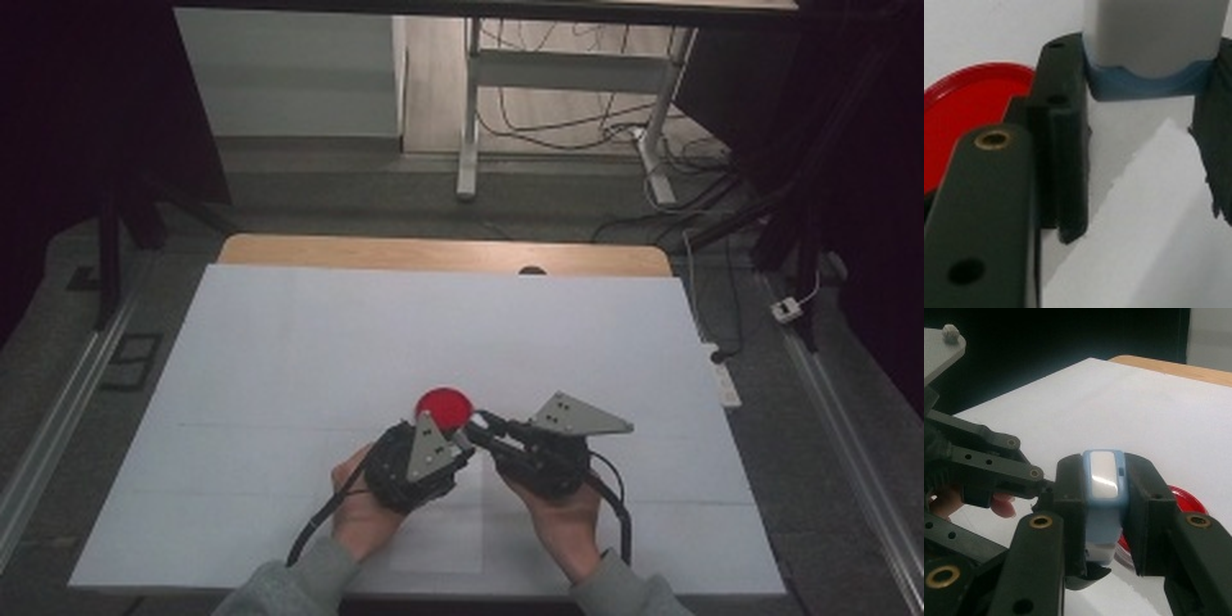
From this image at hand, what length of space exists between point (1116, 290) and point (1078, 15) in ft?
0.430

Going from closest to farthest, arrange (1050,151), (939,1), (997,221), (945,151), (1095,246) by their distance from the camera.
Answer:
(997,221) < (1050,151) < (1095,246) < (945,151) < (939,1)

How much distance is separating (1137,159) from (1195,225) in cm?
3.3

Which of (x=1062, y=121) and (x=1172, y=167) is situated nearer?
(x=1062, y=121)

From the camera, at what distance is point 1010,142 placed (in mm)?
79

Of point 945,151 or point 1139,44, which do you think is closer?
point 1139,44

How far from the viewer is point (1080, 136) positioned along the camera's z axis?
8.4 cm

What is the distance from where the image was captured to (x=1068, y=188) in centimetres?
8.7

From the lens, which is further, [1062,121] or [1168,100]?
[1168,100]

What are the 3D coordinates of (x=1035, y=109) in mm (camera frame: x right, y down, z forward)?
(-8, -8, 83)

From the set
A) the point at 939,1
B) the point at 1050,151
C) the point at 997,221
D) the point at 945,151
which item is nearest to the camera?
the point at 997,221

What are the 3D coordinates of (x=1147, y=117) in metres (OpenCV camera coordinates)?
(0.028, -0.015, 0.178)

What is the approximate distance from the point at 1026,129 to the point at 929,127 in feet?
0.380

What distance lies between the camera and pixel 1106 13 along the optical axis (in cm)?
9.2

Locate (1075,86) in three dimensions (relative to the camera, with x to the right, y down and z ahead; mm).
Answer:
(0, -14, 90)

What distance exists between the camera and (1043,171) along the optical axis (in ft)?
0.282

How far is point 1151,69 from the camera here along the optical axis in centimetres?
10.2

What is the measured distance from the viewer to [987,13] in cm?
23.4

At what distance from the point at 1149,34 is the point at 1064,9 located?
13.6cm

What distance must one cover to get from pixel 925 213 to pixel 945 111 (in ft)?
0.377

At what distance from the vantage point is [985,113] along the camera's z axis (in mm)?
184

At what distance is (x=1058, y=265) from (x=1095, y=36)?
0.088 m

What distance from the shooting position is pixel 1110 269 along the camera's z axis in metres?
0.153
